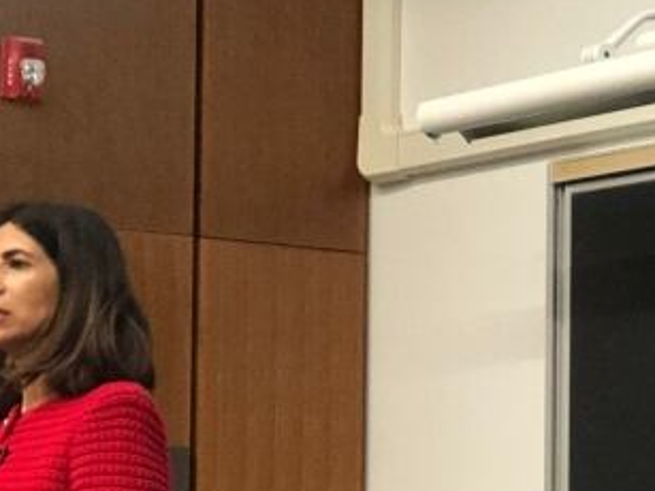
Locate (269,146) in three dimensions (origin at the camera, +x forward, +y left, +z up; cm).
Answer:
(657, 15, 26)

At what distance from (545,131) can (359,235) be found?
2.69ft

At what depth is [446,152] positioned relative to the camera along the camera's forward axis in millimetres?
6411

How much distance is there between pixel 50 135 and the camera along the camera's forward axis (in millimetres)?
6193

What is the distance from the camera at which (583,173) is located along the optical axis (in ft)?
19.6

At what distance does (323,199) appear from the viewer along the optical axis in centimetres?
666

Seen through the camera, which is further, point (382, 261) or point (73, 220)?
point (382, 261)

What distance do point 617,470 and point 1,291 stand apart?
2.49m

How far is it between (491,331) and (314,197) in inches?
26.9

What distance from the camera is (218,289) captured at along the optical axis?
643cm

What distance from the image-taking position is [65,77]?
246 inches

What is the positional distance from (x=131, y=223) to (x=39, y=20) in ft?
1.81

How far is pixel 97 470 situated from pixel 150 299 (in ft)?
9.45

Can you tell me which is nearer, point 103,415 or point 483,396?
point 103,415

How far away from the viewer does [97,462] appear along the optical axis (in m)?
3.42

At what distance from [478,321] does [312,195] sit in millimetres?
626

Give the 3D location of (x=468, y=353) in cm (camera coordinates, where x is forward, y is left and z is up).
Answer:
(633, -36, -28)

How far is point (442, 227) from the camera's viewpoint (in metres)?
6.49

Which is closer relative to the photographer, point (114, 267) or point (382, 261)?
point (114, 267)

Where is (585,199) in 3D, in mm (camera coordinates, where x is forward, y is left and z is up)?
(6021, -628, 112)

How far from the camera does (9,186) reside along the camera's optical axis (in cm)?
611
